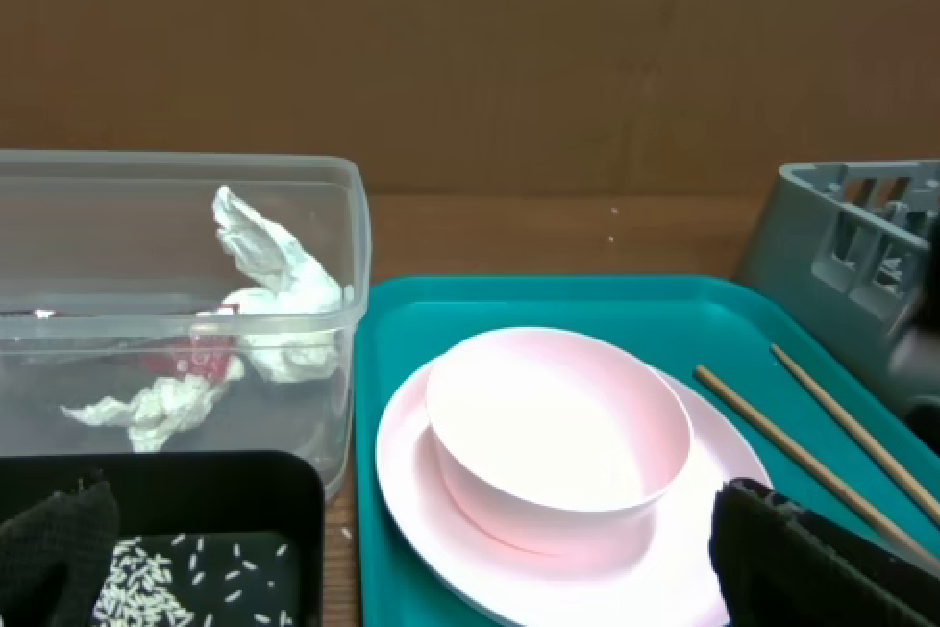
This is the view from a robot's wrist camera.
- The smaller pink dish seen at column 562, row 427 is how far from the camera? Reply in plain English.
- The smaller pink dish seen at column 562, row 427 has a depth from the camera of 32.0 cm.
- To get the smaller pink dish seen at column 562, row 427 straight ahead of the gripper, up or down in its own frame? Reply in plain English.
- In gripper coordinates, pointing straight at the smaller pink dish seen at column 562, row 427 requires the gripper to move down.
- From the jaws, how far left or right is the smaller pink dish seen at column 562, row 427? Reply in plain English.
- The arm's lateral step to align the jaws with the smaller pink dish seen at column 562, row 427 is 7.4 cm to the right.
